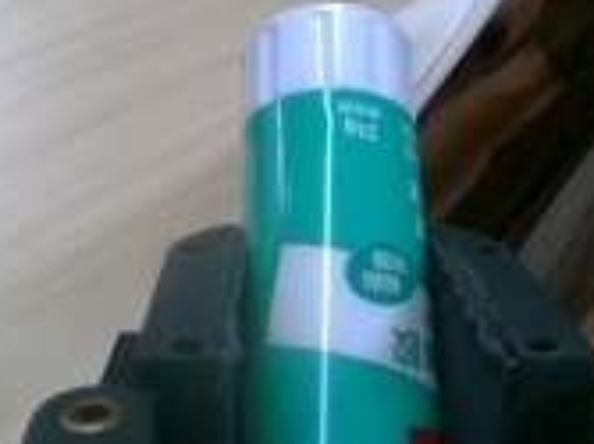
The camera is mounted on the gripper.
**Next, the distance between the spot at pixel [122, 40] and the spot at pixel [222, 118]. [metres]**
About 0.064 metres.

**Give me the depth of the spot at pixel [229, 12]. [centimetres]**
About 36.1 centimetres.

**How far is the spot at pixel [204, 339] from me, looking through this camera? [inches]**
About 3.0 inches.

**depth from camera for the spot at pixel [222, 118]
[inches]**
About 12.0 inches.

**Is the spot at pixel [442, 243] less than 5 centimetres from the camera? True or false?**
False.

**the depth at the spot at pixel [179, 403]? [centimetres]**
About 7.3 centimetres.

